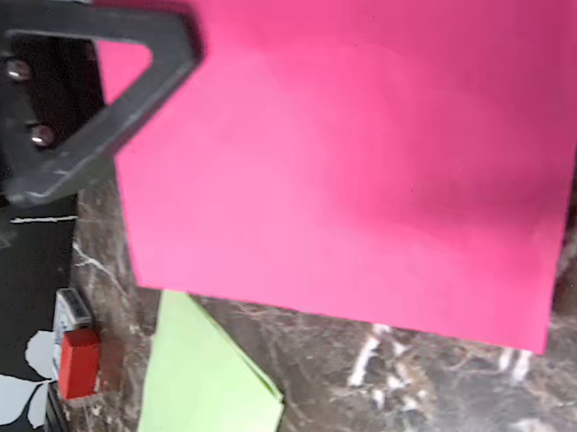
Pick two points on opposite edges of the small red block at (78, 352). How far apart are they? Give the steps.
Physical size ~ 6.4 cm
Edge pixels: (77, 397), (80, 329)
Size in the image = sqrt((80 - 77)**2 + (397 - 329)**2) = 68 px
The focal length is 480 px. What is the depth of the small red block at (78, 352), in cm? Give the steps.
Distance from the camera = focal length * physical size / size in the image = 480 * 6.4 / 68 = 45.2 cm
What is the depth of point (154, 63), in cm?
14.1
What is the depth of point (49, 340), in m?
0.612
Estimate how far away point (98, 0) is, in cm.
14.6
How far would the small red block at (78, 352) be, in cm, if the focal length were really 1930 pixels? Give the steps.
Distance from the camera = focal length * physical size / size in the image = 1930 * 6.4 / 68 = 181.6 cm
